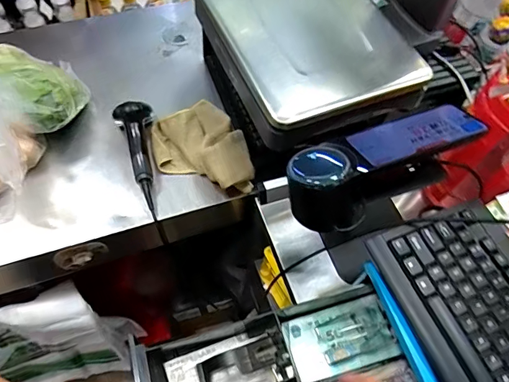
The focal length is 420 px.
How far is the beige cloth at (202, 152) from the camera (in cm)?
68.1
